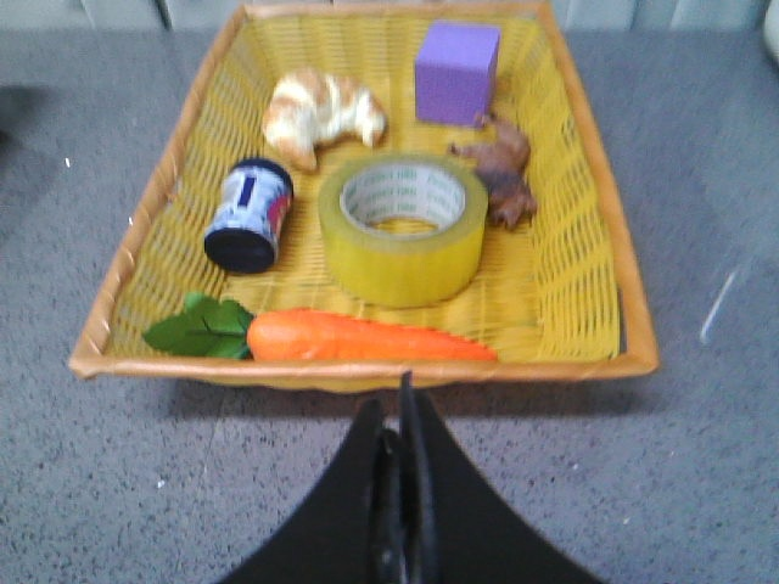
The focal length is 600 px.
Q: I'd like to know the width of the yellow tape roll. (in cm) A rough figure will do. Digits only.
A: 10
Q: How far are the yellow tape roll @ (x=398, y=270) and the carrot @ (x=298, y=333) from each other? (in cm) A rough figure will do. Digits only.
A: 7
